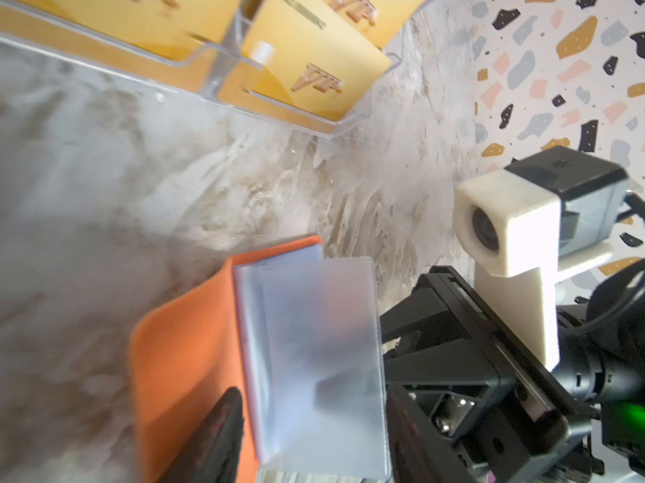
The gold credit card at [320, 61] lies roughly six inches from the fingertips.
